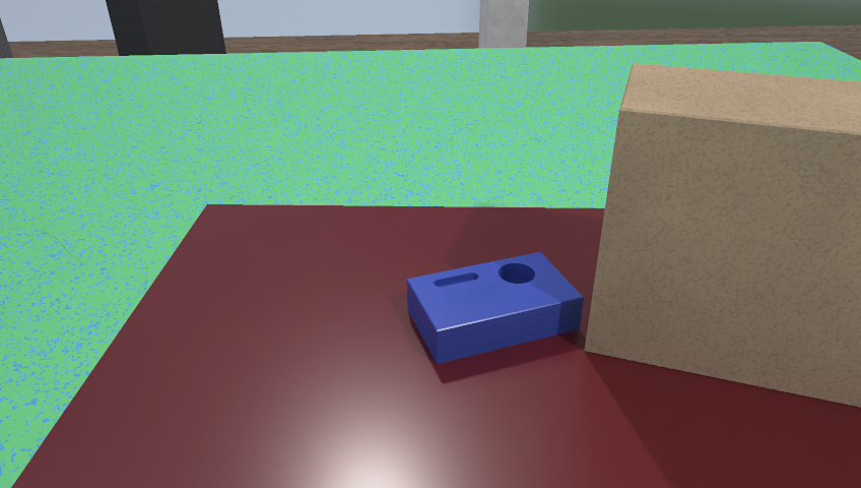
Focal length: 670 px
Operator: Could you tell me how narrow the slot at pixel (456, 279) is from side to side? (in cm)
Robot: 0.6
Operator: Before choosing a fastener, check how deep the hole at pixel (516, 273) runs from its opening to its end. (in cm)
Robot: 0.9
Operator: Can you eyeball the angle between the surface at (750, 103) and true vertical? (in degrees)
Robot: 90
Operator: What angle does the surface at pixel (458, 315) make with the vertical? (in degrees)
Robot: 90
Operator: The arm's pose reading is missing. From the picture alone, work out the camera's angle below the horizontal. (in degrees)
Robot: 31
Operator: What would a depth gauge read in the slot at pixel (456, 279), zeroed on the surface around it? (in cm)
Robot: 0.4
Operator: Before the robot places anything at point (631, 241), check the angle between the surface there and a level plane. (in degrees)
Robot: 90
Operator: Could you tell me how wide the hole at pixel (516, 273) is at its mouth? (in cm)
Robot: 1.9
